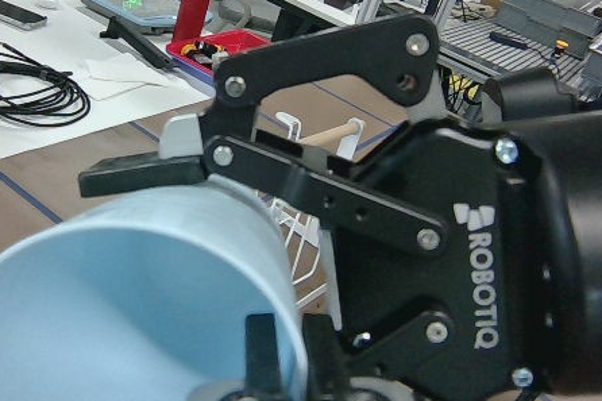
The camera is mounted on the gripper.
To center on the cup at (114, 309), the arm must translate left.
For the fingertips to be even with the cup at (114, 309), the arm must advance 2.9 cm.
